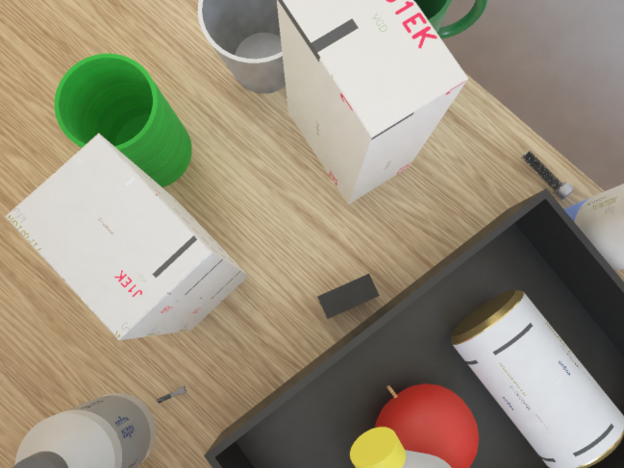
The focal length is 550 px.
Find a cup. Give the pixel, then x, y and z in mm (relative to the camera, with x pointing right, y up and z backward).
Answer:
[247,20], at (-54, 178, -464)

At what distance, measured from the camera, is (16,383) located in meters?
0.443

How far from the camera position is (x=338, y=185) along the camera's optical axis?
45.4 cm

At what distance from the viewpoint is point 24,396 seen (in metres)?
0.441

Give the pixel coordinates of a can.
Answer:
[539,382]

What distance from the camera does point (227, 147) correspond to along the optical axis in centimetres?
47.2

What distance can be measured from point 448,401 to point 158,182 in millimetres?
280

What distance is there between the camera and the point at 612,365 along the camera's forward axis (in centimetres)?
44.4

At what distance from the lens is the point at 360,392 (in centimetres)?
44.0

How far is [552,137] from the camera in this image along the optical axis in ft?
3.653

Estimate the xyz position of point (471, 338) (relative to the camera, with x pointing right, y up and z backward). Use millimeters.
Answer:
(114, -75, -392)

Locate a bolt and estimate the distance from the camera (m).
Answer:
(548, 177), 0.458 m

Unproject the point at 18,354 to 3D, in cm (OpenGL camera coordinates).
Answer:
(-23.8, -9.8, -44.6)

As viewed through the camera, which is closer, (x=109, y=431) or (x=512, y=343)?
(x=109, y=431)

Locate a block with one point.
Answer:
(348, 296)

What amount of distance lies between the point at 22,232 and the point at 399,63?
21.5 cm

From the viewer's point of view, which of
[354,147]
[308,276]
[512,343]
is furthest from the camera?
[308,276]

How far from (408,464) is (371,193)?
0.739ft

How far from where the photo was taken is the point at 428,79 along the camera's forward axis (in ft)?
0.960

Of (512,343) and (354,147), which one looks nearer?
(354,147)

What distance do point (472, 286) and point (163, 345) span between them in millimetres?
257
